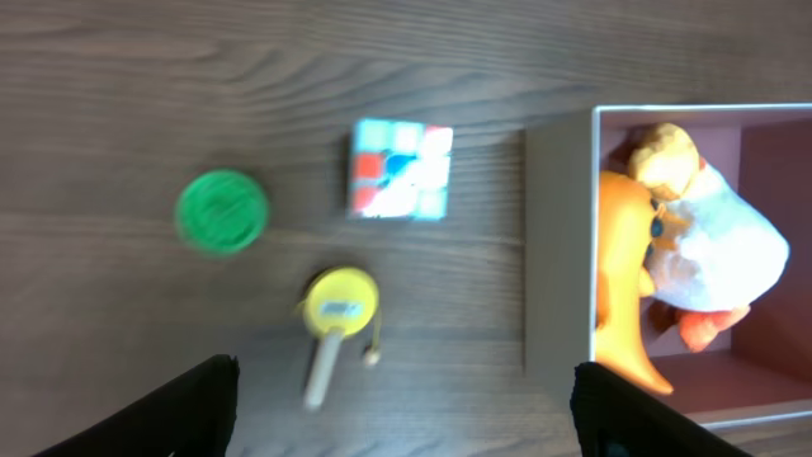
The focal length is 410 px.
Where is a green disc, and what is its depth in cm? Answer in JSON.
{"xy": [221, 211], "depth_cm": 26.2}
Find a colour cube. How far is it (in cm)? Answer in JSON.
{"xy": [401, 150], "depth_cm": 24.1}
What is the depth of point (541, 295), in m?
0.293
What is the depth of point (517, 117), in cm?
30.8
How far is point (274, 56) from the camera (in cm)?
27.9
